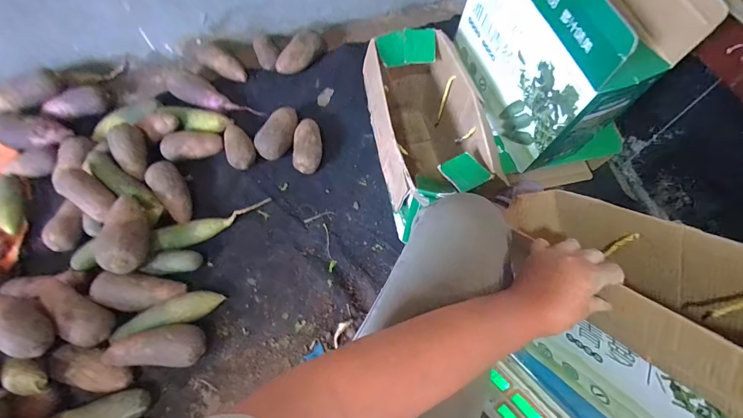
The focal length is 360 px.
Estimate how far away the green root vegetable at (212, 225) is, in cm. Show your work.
Edge pixels: (154, 234), (270, 201)
Real size ≈ 27.0 cm
Size in the image = sqrt((270 - 154)^2 + (234 - 201)^2) = 121 px
Depth = focal length * real size / size in the image = 360 * 27.0 / 121 = 80.3 cm
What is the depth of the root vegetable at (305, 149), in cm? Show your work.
Edge pixels: (309, 118), (306, 174)
Real size ≈ 14.1 cm
Size in the image = sqrt((309 - 306)^2 + (174 - 118)^2) = 56 px
Depth = focal length * real size / size in the image = 360 * 14.1 / 56 = 90.6 cm
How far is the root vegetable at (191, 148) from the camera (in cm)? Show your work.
Edge pixels: (160, 148), (223, 142)
Real size ≈ 15.8 cm
Size in the image = sqrt((223 - 160)^2 + (148 - 142)^2) = 63 px
Depth = focal length * real size / size in the image = 360 * 15.8 / 63 = 90.3 cm
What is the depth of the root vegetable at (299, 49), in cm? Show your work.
Edge pixels: (316, 32), (283, 74)
Real size ≈ 15.1 cm
Size in the image = sqrt((316 - 283)^2 + (74 - 32)^2) = 53 px
Depth = focal length * real size / size in the image = 360 * 15.1 / 53 = 102.6 cm
